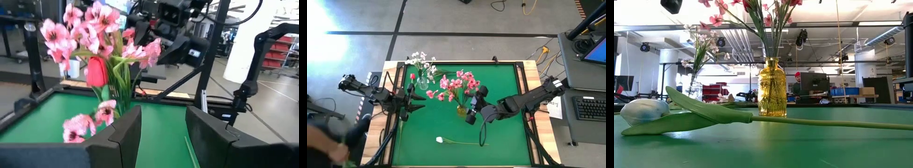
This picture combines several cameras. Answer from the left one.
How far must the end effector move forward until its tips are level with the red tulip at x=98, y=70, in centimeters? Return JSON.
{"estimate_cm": 10.3}

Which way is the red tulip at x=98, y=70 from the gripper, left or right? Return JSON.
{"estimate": "left"}

